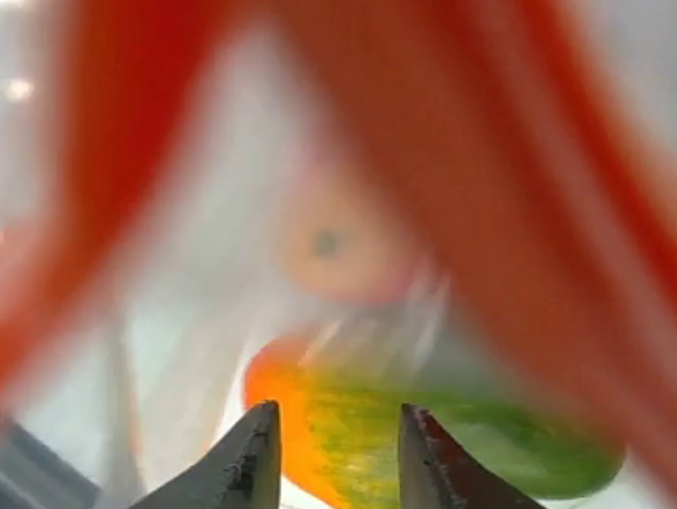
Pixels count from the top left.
**Question:** From this vantage point, how far off is the looped zip strip at (562,240)? Reply in plain English.
**Answer:** The estimated depth of the looped zip strip at (562,240) from the camera is 22.4cm.

**Question:** What's the depth of the orange-green fruit at (525,449) in this frame? Reply in plain English.
**Answer:** In this image, the depth of the orange-green fruit at (525,449) is roughly 21.9cm.

**Question:** At what distance from the camera does pixel (366,276) appear? Reply in plain English.
**Answer:** From the viewpoint of this photo, pixel (366,276) is 26.2cm away.

**Question:** Give me the depth of pixel (438,504). Reply in plain English.
**Answer:** Along the camera's viewing axis, pixel (438,504) is 9.4cm out.

**Question:** What is the direct line distance between the orange-green fruit at (525,449) and the looped zip strip at (562,240)? Reply in plain English.
**Answer:** As the crow flies, the orange-green fruit at (525,449) to the looped zip strip at (562,240) is 6.4cm.

